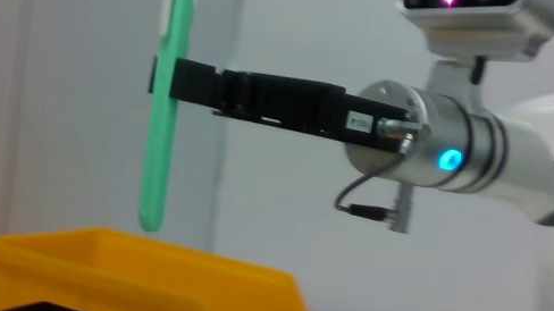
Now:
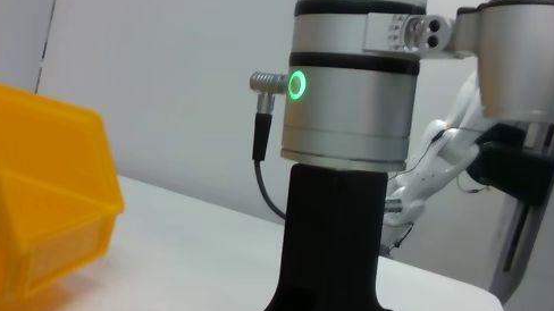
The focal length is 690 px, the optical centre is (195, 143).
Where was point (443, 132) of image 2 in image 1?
out of view
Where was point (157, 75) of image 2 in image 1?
[328, 216]
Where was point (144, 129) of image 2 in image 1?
[321, 272]
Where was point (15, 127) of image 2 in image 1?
[214, 292]
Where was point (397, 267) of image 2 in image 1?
out of view
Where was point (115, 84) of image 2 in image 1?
[287, 228]
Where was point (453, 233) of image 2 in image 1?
out of view
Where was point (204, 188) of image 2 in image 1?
out of view
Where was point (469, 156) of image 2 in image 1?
out of view
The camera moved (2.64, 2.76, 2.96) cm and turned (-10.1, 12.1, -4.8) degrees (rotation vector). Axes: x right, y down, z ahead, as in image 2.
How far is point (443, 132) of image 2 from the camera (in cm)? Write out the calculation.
Same point in image 1: out of view, so can't triangulate
Depth ≈ 185.1 cm
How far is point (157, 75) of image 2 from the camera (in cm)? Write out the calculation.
Same point in image 1: (328, 216)
Lens distortion: small
Without the rotation = (328, 216) rotated by (10.1, -12.1, 4.8) degrees = (179, 98)
Disparity in y = 98 - 75 = 23 px
Pixels from centre = 98 - 143 = -45 px
Depth = (focal length × move down - pixels from centre × move ahead) / disparity = (690 × 2.76 - (-45) × 2.96) / 23 = (1904.4 - (-133.2)) / 23 = 2037.6 / 23 = 88.6 cm
